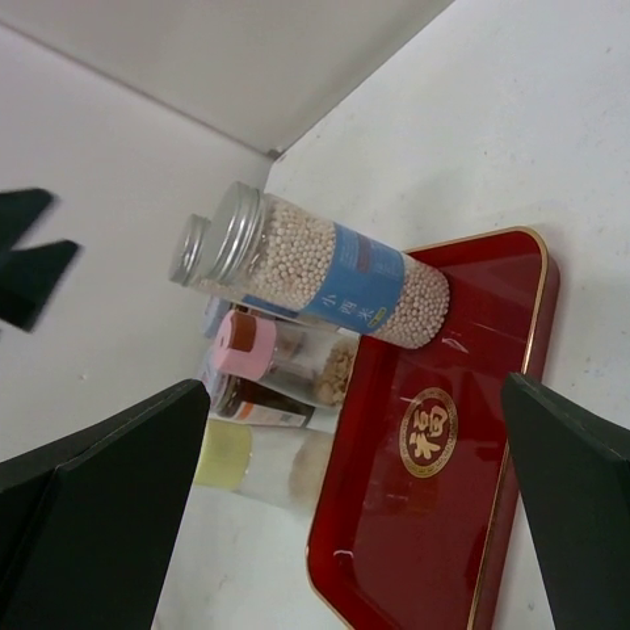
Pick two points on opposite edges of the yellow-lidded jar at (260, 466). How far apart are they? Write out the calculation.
Physical size ≈ 5.1 cm
Edges: (253, 496), (271, 426)
Size in the image = sqrt((271 - 253)^2 + (496 - 426)^2) = 72 px
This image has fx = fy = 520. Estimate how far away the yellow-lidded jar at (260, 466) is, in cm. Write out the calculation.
Distance from the camera = focal length * physical size / size in the image = 520 * 5.1 / 72 = 36.8 cm
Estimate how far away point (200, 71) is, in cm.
73.1
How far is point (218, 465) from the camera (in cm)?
34.7
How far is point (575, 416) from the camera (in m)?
0.105
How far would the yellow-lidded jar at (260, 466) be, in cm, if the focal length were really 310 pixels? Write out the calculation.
Distance from the camera = focal length * physical size / size in the image = 310 * 5.1 / 72 = 22.0 cm
